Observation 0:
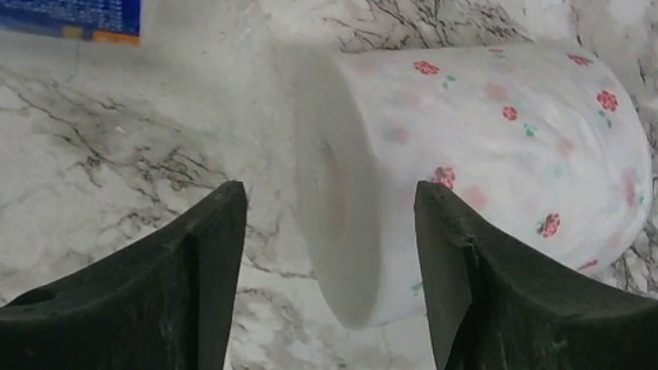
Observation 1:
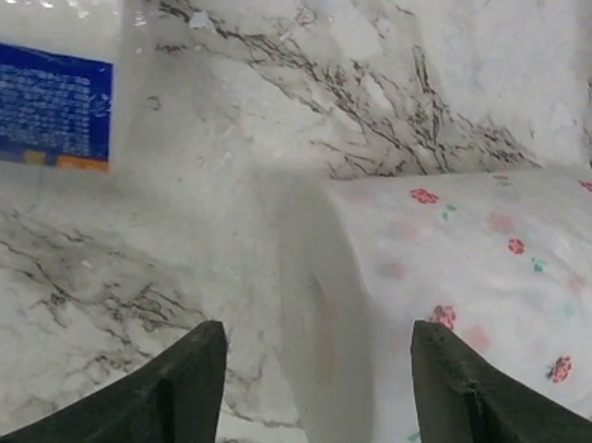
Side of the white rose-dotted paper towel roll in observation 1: right.
